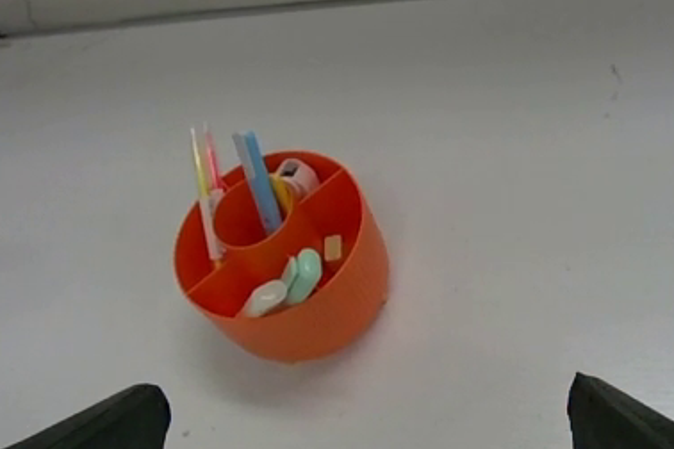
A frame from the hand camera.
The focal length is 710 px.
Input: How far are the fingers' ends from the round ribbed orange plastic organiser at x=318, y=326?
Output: 34.9 centimeters
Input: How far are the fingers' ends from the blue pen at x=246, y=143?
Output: 36.9 centimeters
